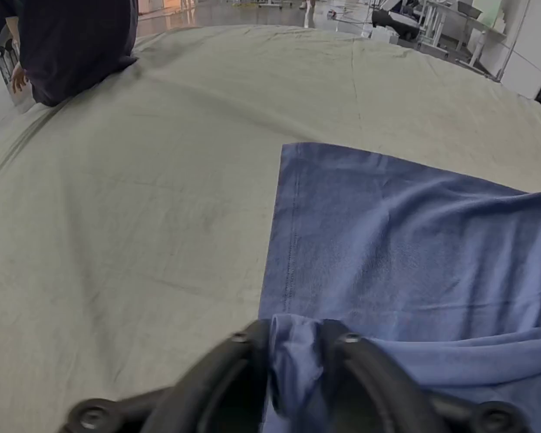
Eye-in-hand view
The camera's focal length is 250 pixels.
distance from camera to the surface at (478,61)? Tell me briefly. It's roughly 2438 millimeters from the lens.
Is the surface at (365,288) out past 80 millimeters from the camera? Yes
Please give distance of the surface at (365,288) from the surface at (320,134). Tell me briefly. They're about 177 millimeters apart.
